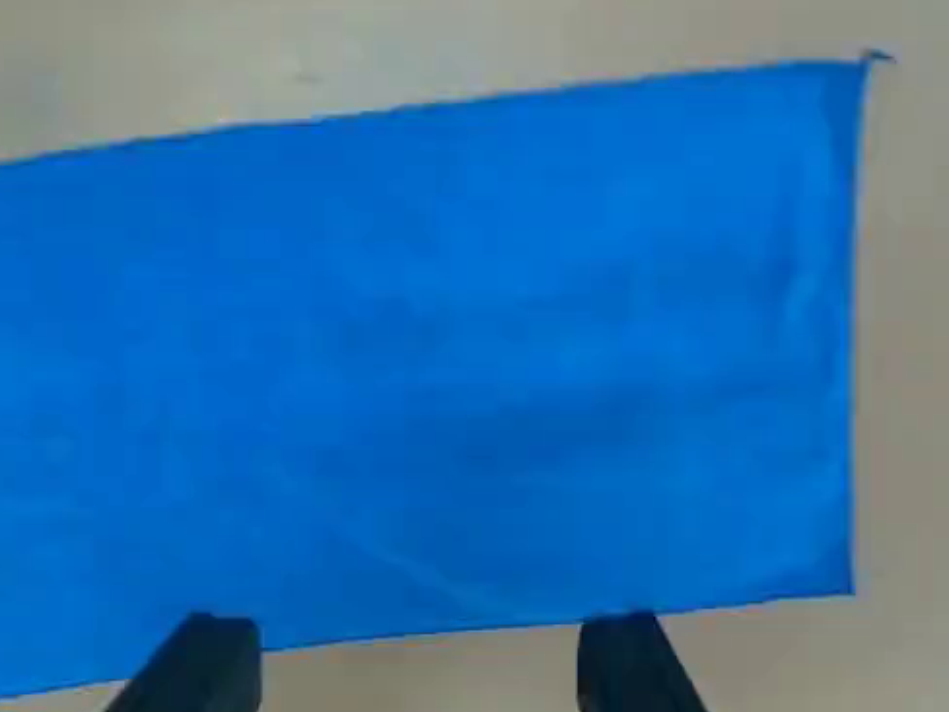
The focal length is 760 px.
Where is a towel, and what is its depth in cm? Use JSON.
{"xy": [368, 345], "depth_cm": 46.2}
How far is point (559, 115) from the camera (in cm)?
43.0
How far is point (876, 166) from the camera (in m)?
0.444
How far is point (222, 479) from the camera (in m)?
0.483
